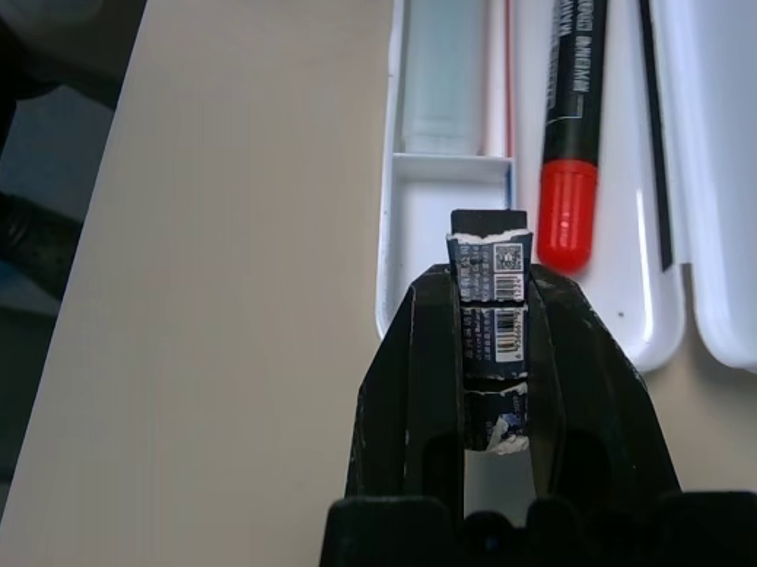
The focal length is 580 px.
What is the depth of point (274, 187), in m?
0.183
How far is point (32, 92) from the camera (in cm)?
37.5
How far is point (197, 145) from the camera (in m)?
0.185
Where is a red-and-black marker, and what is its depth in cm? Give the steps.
Pixel: (579, 15)
Edges: (547, 95), (600, 99)
Apparent size = sqrt((600 - 547)**2 + (99 - 95)**2) = 53 px
Physical size ~ 1.7 cm
Distance = focal length * physical size / apparent size = 580 * 1.7 / 53 = 18.6 cm
